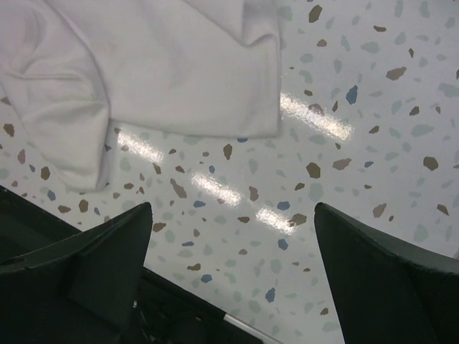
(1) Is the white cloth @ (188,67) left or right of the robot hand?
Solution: Left.
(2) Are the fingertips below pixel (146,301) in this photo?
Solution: No.
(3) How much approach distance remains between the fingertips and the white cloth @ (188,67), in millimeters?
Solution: About 245 mm along the axis.
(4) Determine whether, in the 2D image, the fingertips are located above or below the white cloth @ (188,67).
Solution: In the 2D image, the fingertips are below the white cloth @ (188,67).
